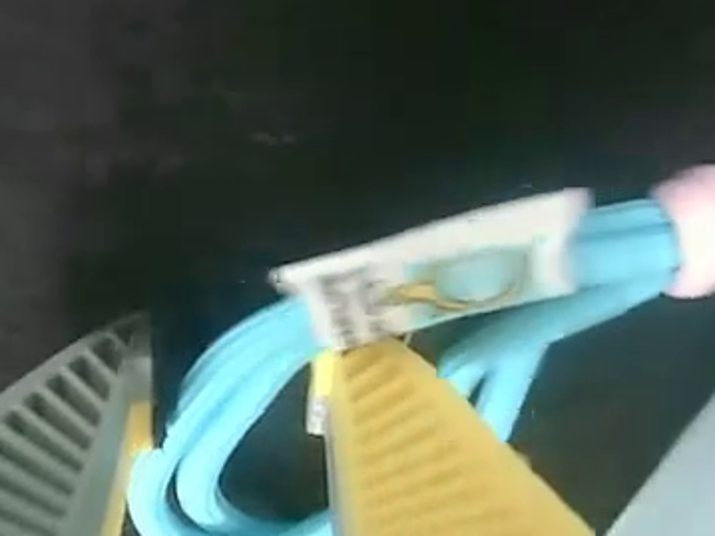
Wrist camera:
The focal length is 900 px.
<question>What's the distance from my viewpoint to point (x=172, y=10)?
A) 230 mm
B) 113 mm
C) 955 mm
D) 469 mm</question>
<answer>B</answer>
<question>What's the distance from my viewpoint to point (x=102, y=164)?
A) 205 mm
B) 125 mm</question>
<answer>B</answer>
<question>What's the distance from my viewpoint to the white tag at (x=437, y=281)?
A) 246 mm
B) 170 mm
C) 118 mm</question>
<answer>C</answer>
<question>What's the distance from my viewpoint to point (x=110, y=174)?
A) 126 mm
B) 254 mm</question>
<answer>A</answer>
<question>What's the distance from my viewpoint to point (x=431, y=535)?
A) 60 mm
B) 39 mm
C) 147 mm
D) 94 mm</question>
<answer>D</answer>
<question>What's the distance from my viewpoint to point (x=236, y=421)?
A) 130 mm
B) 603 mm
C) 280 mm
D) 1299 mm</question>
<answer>A</answer>
